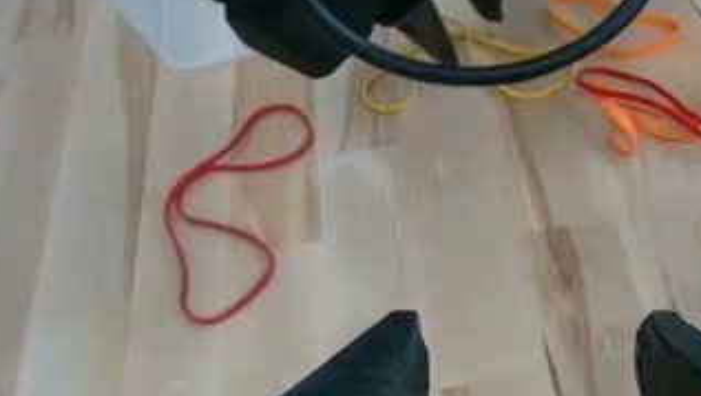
A string stretched from pixel (357, 330) to pixel (40, 189) would measure 19 cm.
A string stretched from pixel (626, 226) to pixel (113, 392) would measure 23 cm.
A string stretched from pixel (688, 182) to pixel (335, 313) would measure 17 cm.
